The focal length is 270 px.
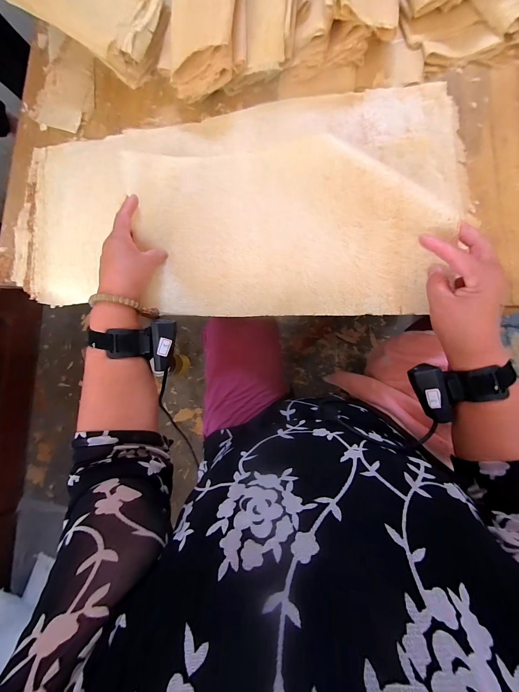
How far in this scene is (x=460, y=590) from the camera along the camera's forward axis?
0.173 metres

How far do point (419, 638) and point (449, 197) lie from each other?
0.470 m

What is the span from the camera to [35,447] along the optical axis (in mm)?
1007

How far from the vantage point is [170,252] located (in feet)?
1.414

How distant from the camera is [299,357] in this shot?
2.835 feet

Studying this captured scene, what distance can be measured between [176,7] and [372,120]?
0.355 metres

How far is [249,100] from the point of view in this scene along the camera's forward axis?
0.468 metres

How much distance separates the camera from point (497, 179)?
39.3 cm

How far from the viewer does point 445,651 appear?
0.148m

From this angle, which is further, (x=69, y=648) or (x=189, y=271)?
(x=189, y=271)

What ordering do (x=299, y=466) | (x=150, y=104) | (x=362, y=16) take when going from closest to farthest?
1. (x=299, y=466)
2. (x=362, y=16)
3. (x=150, y=104)

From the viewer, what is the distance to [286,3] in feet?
1.245

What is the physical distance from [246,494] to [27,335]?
1091 mm

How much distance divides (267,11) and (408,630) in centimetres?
69.7

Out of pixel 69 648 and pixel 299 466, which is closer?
pixel 69 648

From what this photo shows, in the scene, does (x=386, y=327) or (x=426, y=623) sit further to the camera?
(x=386, y=327)

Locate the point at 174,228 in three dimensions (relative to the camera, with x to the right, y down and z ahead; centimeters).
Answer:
(-13.4, -18.4, 42.3)

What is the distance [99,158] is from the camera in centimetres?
47.3

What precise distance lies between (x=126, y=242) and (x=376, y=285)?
0.350 m

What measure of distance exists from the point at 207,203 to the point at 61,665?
49.9cm

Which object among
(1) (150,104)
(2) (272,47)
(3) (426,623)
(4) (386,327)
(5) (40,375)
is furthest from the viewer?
(5) (40,375)

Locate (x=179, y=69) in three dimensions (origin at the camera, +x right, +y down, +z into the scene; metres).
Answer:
(-0.124, -0.430, 0.418)

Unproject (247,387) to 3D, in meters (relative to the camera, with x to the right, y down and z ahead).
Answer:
(-0.022, 0.073, 0.477)
